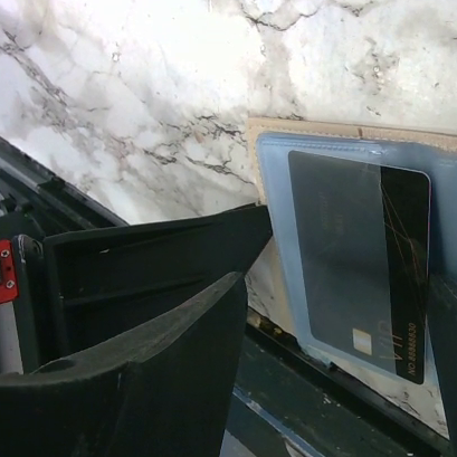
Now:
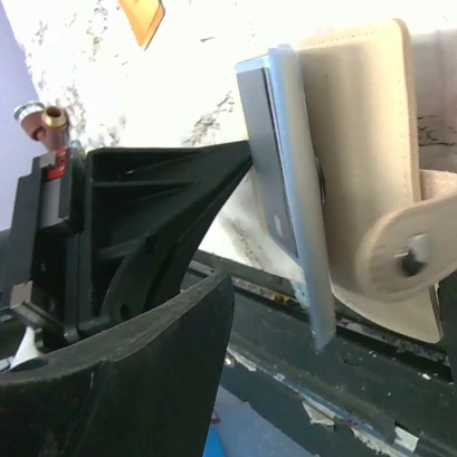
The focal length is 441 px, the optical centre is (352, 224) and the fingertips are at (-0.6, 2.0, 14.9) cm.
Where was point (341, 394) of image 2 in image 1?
[338, 454]
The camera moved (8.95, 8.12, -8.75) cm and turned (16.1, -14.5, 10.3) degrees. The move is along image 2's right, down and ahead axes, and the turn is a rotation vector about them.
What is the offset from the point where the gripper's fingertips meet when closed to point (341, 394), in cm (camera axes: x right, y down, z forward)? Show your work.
Match in image 1: (338, 454)
Lens distortion: small
Corrected for the turn = (338, 454) rotated by (-16.1, 14.5, -10.3) degrees = (528, 647)
Shift in y = 647 − 394 = 253 px
Pixels from centre = 647 − 224 = 423 px
Depth = (focal length × move down − pixels from centre × move ahead) / shift = (441 × 8.12 − 423 × (-8.75)) / 253 = (3580.92 − (-3701.25)) / 253 = 7282.17 / 253 = 28.8 cm
Right of the camera = (x − centre x) × depth / focal length = (341 − 352) × 28.8 / 441 = -0.7 cm
Down from the camera = (y − centre y) × depth / focal length = (394 − 224) × 28.8 / 441 = 11.1 cm
From the fingertips = (right, down, depth) − fingertips = (-0.7, 11.1, 28.8) − (-0.6, 2.0, 14.9) = (-0.1, 9.1, 13.9) cm
Between the fingers? no
